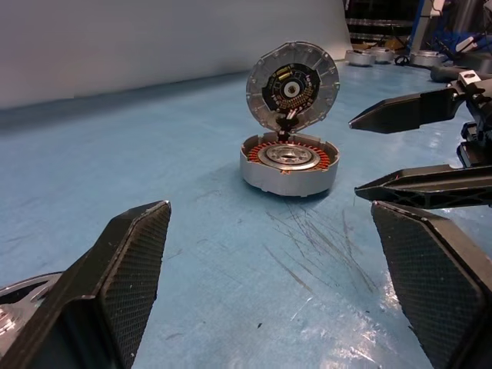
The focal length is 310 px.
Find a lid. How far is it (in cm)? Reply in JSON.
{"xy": [293, 86], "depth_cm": 29.9}
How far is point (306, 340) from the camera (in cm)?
16.4
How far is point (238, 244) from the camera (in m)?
0.23
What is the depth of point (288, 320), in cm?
17.4
